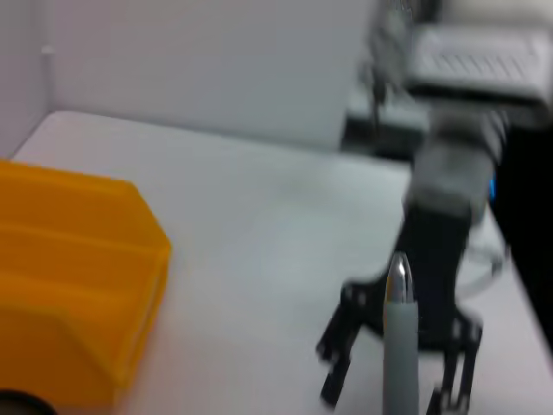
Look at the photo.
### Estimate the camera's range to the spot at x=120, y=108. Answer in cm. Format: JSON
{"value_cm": 73.2}

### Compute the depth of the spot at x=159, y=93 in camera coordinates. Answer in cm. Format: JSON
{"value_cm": 71.9}

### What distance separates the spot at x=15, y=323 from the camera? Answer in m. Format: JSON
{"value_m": 0.323}

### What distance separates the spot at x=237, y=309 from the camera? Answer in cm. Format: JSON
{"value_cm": 49.2}

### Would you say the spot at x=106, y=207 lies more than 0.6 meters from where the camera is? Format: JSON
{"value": false}

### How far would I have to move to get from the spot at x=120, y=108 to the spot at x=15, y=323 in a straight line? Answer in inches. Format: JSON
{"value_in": 18.2}

